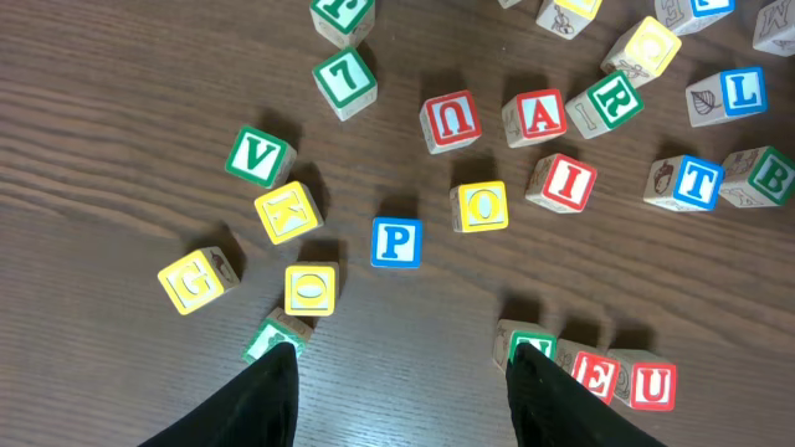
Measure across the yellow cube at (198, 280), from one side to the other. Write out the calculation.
Actual size ≈ 3.0 cm
Edge pixels: (185, 257), (211, 301)
Size in pixels = √((211 - 185)² + (301 - 257)²) = 51 px
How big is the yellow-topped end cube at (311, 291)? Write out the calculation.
Actual size ≈ 3.2 cm
Edge pixels: (311, 263), (311, 316)
Size in pixels = 316 - 263 = 53 px
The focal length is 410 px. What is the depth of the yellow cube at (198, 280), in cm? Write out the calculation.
Depth = focal length · actual size / size in pixels = 410 · 3.0 / 51 = 24.1 cm
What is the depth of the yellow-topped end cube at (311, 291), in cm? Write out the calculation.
Depth = focal length · actual size / size in pixels = 410 · 3.2 / 53 = 24.8 cm
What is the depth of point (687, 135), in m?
0.292
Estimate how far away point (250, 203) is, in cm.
27.1
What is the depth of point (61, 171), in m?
0.263
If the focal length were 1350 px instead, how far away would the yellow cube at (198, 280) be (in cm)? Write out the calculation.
Depth = focal length · actual size / size in pixels = 1350 · 3.0 / 51 = 79.4 cm
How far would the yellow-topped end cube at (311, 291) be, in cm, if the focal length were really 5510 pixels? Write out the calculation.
Depth = focal length · actual size / size in pixels = 5510 · 3.2 / 53 = 332.7 cm
